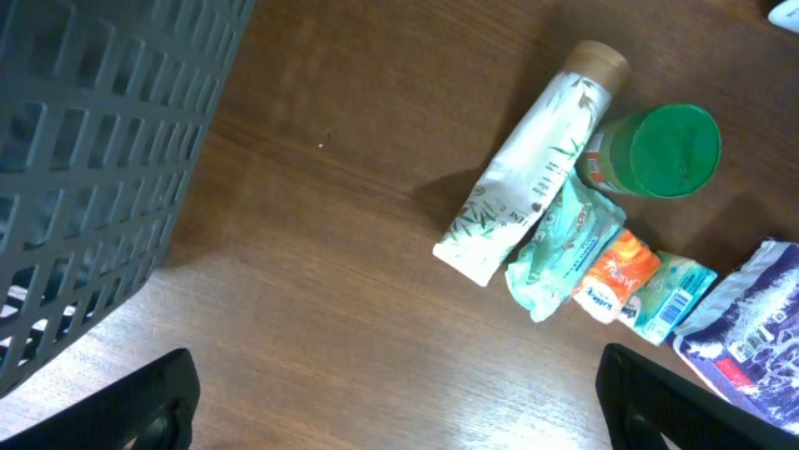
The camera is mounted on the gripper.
From the lid seen at <676, 151> to the blue-green packet seen at <583, 219> it is 3 inches.
In real life, the blue-green packet seen at <583, 219> is about 5 inches long.
Between the lid seen at <676, 151> and the blue-green packet seen at <583, 219>, the lens is nearest to the lid.
